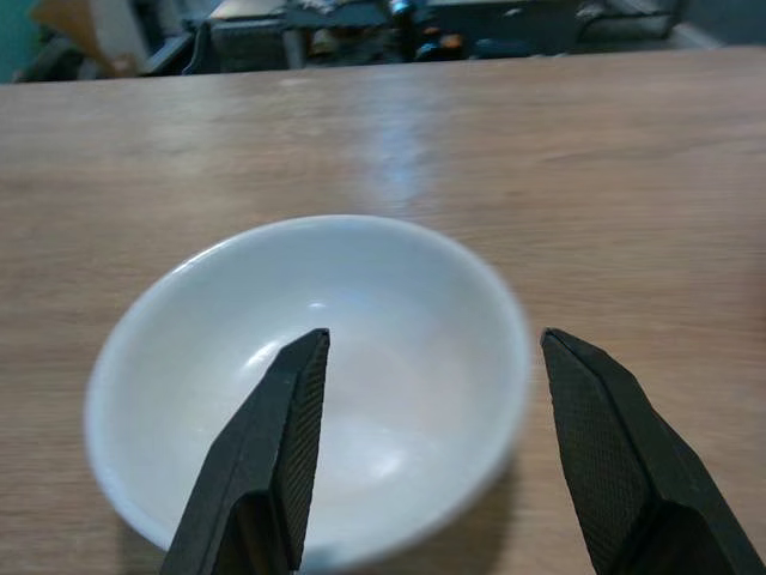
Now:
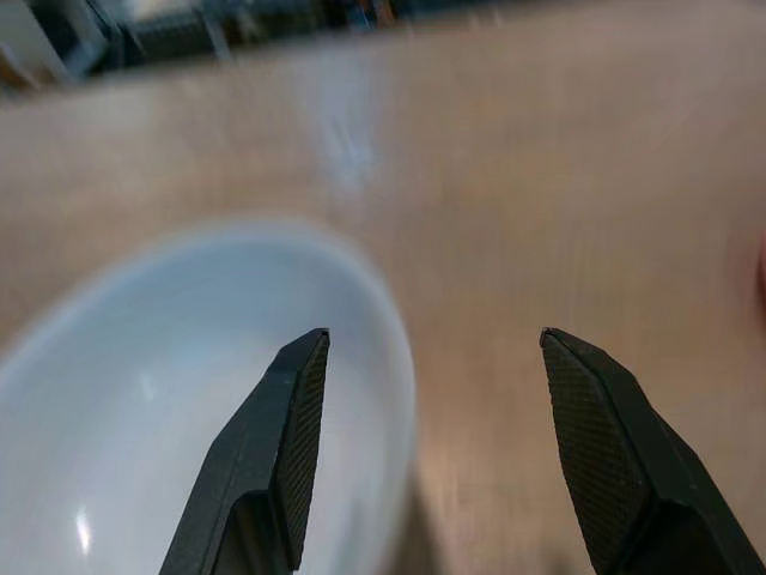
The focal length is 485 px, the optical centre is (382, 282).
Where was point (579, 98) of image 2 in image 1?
[624, 135]
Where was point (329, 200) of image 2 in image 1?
[392, 194]
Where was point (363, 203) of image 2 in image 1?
[421, 199]
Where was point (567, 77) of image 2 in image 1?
[616, 115]
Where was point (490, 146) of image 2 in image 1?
[537, 166]
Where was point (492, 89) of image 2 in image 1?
[546, 118]
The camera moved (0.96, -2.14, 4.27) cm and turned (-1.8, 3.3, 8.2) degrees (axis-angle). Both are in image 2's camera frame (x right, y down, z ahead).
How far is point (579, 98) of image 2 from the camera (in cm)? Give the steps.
In image 1: (624, 135)
Lens distortion: small
Corrected for the turn = (624, 135) rotated by (1.8, -3.3, -8.2) degrees = (569, 91)
Disparity in x = 569 - 579 = -10 px
Pixels from centre = 569 - 382 = 187 px
Depth = (focal length * move right - pixels from centre * move ahead) / disparity = (485 * 0.96 - 187 * 4.27) / (-10) = (465.6 - 798.49) / (-10) = -332.89 / (-10) = 33.3 cm
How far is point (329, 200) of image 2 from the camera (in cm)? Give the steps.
In image 1: (392, 194)
Lens distortion: small
Corrected for the turn = (392, 194) rotated by (1.8, -3.3, -8.2) degrees = (350, 180)
Disparity in x = 350 - 329 = 21 px
Pixels from centre = 350 - 382 = -32 px
Depth = (focal length * move right - pixels from centre * move ahead) / disparity = (485 * 0.96 - (-32) * 4.27) / 21 = (465.6 - (-136.64)) / 21 = 602.24 / 21 = 28.7 cm
